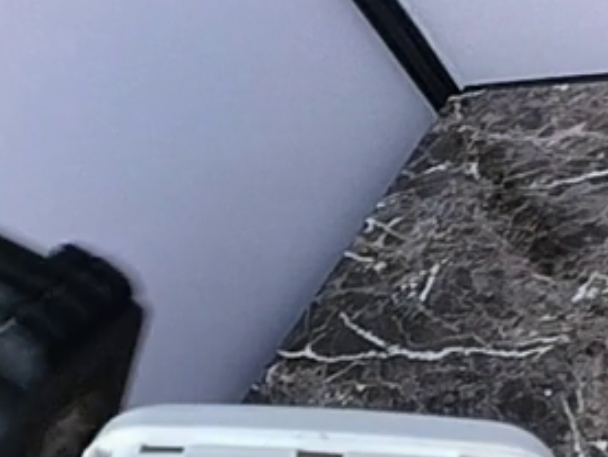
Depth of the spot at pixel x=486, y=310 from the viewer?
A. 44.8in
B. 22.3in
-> B.
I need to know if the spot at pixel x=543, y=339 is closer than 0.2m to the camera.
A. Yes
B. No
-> B.
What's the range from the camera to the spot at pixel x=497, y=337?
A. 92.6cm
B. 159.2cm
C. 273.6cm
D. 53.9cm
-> D.
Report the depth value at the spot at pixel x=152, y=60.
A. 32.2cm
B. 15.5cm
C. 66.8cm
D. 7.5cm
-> C.
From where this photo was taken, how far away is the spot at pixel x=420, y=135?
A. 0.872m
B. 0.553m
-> A.
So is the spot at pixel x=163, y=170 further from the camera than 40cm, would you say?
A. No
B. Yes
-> B.
